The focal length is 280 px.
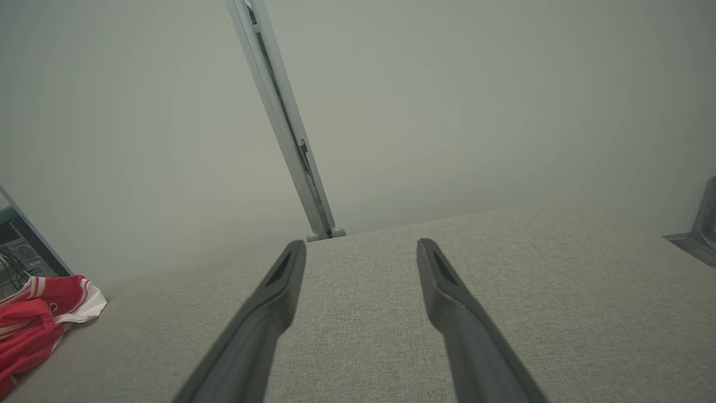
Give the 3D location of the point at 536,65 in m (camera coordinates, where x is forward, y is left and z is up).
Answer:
(0.552, -0.368, 0.327)

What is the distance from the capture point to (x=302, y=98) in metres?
0.636

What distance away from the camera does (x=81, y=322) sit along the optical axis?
1.431 ft

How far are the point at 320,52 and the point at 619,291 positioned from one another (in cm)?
63.9

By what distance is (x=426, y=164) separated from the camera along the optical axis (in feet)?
2.233

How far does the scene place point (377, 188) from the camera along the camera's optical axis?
0.729m

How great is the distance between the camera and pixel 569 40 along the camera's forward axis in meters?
0.522

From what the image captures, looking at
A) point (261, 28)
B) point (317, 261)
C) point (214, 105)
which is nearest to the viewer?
point (317, 261)

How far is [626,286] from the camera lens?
0.259 metres

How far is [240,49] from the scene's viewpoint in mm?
591

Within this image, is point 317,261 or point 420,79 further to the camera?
point 420,79

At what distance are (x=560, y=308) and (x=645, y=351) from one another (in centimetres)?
6.5

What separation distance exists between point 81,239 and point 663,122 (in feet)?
5.459

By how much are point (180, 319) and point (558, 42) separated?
0.823m

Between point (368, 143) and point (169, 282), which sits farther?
point (368, 143)

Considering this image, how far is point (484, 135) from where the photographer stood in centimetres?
63.2

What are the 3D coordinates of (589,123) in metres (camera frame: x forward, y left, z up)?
(0.589, -0.513, 0.224)

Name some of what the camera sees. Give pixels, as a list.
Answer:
- garment (39,313)
